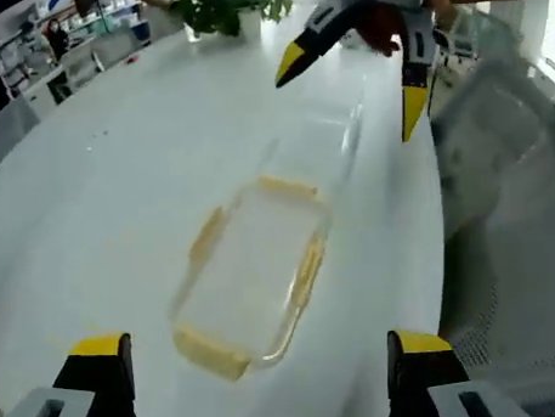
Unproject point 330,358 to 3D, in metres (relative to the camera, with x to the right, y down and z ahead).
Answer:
(0.044, 0.118, 0.177)

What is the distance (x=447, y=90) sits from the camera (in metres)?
1.992

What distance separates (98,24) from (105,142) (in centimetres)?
401.2

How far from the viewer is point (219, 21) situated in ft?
2.142

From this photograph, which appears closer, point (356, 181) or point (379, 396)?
point (379, 396)

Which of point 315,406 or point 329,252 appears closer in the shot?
point 315,406

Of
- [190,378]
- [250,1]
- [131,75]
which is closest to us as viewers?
[190,378]

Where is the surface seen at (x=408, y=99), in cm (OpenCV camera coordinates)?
(11.6, -9.5, 19.0)

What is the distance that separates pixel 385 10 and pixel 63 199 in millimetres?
509

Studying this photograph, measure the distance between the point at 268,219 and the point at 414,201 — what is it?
6.71 inches

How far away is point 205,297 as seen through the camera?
0.215m

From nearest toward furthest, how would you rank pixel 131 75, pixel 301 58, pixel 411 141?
1. pixel 301 58
2. pixel 411 141
3. pixel 131 75

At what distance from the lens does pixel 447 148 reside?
1.107 ft

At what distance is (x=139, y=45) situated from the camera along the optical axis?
2099 millimetres

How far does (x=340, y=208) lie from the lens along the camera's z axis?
0.270m

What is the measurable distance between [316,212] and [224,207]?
0.330 ft

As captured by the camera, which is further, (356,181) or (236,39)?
(236,39)

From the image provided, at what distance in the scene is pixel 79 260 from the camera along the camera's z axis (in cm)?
24.2

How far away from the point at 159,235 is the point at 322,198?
0.602ft

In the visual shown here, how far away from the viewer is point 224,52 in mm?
674

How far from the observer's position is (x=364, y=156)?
32.3cm

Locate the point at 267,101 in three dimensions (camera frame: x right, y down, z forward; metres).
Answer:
(-0.015, -0.190, 0.431)

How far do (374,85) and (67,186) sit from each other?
0.618 meters
